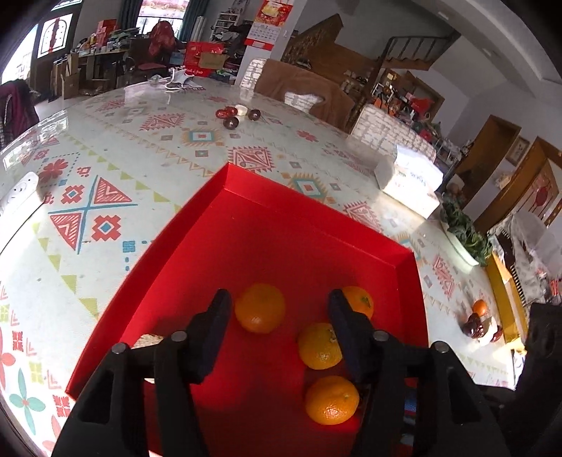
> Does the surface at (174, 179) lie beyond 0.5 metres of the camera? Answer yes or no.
no
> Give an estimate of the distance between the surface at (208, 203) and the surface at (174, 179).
0.061 metres
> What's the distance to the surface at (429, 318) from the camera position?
0.211 metres
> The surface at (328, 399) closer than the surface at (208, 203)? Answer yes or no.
yes
